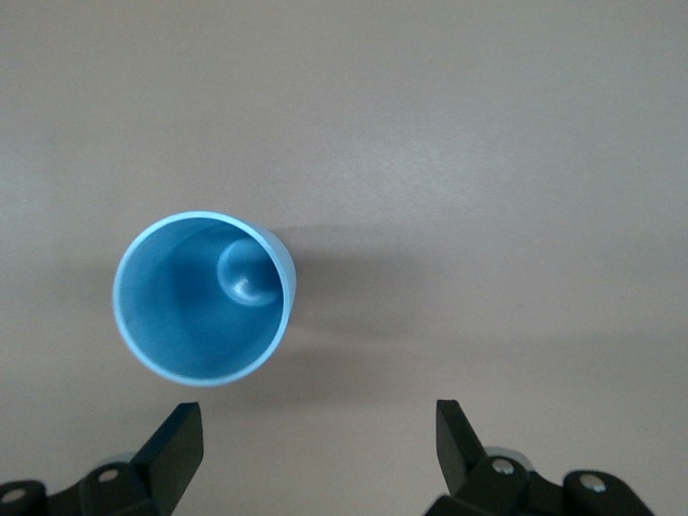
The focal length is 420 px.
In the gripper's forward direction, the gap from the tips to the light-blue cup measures 0.107 meters.
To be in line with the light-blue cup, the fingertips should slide 0.079 meters to the left.
